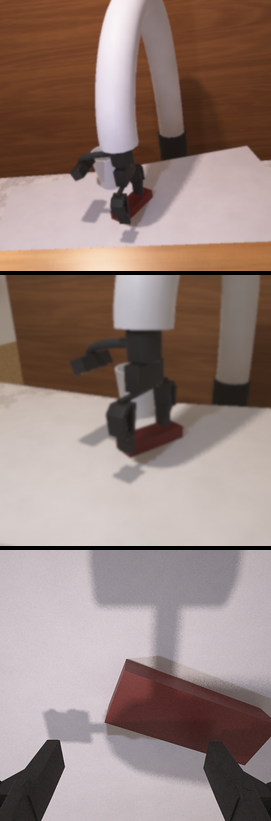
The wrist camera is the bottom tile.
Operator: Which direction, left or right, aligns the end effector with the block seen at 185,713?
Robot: right
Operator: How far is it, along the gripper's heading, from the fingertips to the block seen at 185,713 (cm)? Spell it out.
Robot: one centimetre
